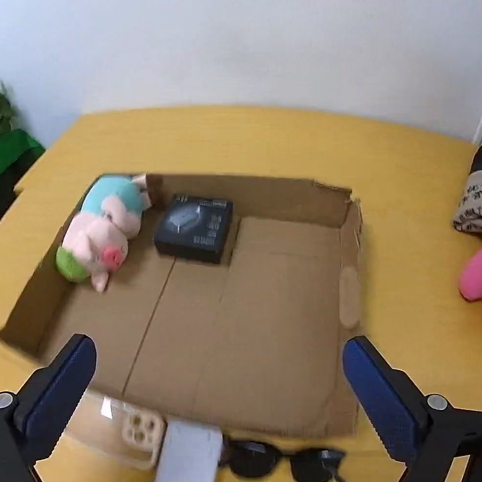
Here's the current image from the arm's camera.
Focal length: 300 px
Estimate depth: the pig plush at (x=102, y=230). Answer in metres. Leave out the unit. 0.416
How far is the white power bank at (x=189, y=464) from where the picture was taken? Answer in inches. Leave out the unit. 10.6
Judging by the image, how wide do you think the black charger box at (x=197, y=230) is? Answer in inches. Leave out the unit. 4.4
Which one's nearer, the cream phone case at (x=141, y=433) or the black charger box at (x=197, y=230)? cream phone case
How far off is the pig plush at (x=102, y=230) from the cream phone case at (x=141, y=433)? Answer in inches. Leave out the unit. 11.2
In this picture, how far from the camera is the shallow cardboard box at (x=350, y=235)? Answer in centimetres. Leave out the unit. 40.4
